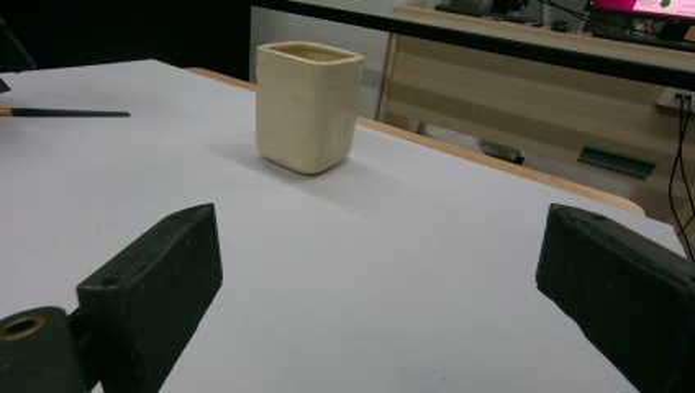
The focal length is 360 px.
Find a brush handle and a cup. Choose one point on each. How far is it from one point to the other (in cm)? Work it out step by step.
Brush handle: at (66, 112), depth ≈ 39.6 cm
Cup: at (307, 107), depth ≈ 30.1 cm
Gap across the image ≈ 28.2 cm
Depth gap = 39.6 - 30.1 = 9.5 cm
Straight-line distance = sqrt(gap across the image^2 + depth gap^2) = sqrt(28.2^2 + 9.5^2) = 29.8 cm
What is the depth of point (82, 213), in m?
0.25
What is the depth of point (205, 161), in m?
0.34
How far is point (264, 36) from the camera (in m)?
1.72
